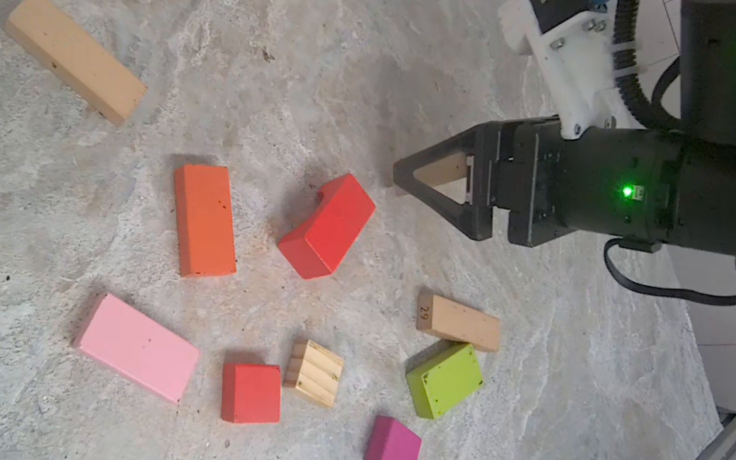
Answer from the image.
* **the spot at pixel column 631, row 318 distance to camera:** 24.7 inches
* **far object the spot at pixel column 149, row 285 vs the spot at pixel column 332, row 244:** The spot at pixel column 332, row 244
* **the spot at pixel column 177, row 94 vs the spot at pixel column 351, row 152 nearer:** The spot at pixel column 177, row 94
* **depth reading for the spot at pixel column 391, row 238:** 16.1 inches
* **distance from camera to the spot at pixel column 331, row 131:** 15.2 inches
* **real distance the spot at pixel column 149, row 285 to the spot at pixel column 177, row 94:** 4.4 inches
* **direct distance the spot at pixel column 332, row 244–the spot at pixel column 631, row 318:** 16.6 inches
